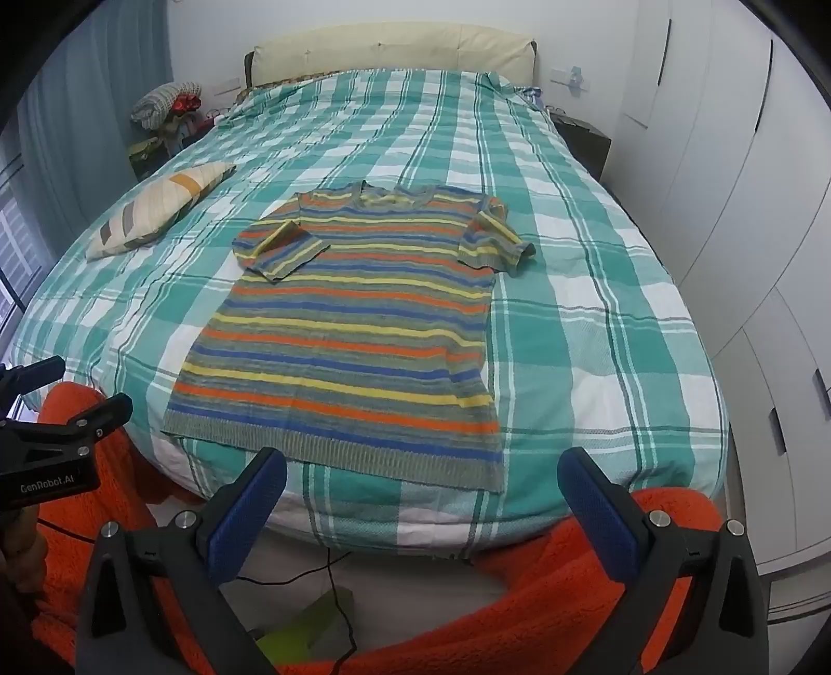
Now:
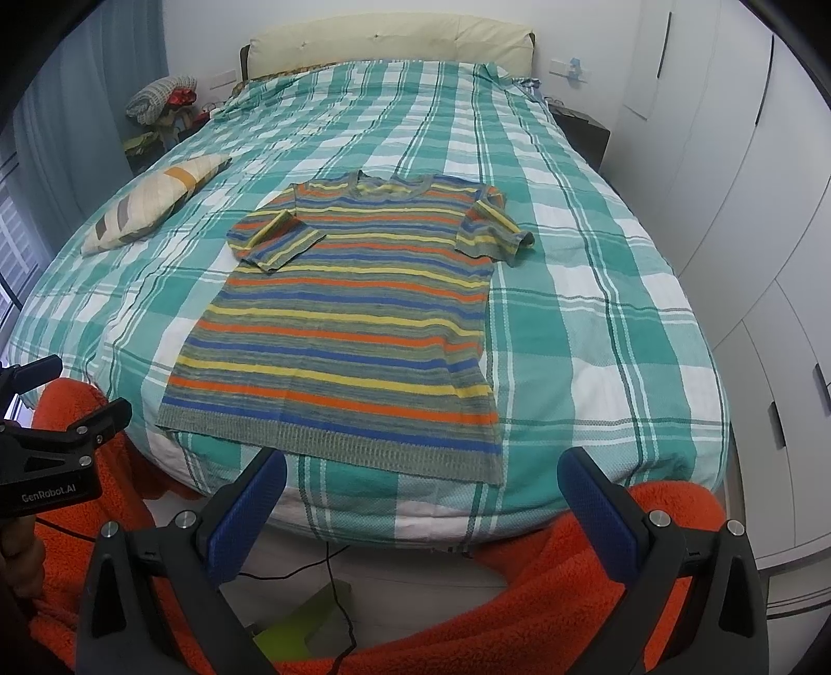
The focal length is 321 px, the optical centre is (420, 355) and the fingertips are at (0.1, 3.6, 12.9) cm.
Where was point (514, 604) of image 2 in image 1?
[513, 607]
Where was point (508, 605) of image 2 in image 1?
[507, 608]
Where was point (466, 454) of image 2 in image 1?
[468, 462]
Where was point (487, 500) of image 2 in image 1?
[488, 508]
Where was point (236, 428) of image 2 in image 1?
[241, 435]
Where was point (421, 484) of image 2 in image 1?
[424, 492]
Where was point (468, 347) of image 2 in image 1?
[470, 357]
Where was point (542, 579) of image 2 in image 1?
[541, 582]
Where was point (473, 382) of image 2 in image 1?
[475, 392]
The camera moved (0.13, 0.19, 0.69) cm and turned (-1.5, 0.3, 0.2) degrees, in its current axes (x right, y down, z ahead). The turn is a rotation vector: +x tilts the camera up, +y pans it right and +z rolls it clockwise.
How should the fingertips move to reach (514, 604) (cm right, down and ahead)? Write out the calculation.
In image 1: (513, 607)
Lens distortion: too large to triangulate
Estimated depth ≈ 17.4 cm
Right of the camera ≈ 6.9 cm
Down from the camera ≈ 18.1 cm
From the fingertips = (right, down, depth) - fingertips = (6.9, 18.1, 17.4) - (0.1, 3.6, 12.9) = (6.8, 14.5, 4.5) cm
Between the fingers? no
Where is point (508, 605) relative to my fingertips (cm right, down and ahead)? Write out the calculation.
In image 1: (507, 608)
Lens distortion: too large to triangulate
Estimated depth ≈ 17.6 cm
Right of the camera ≈ 6.5 cm
Down from the camera ≈ 18.3 cm
From the fingertips = (right, down, depth) - fingertips = (6.5, 18.3, 17.6) - (0.1, 3.6, 12.9) = (6.4, 14.7, 4.7) cm
Between the fingers? no
